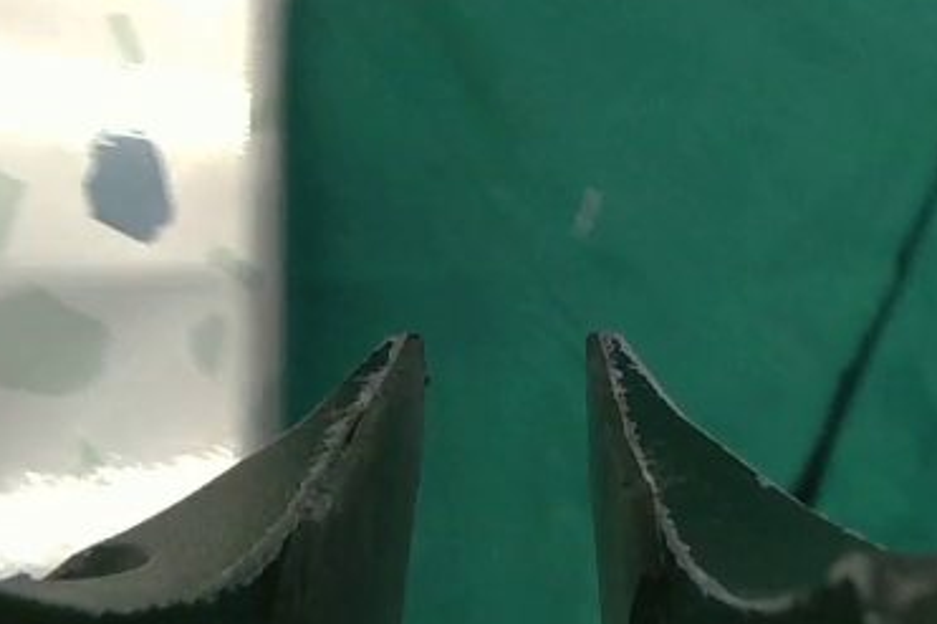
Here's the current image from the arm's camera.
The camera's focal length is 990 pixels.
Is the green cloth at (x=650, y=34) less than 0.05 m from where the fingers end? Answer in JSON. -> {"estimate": false}
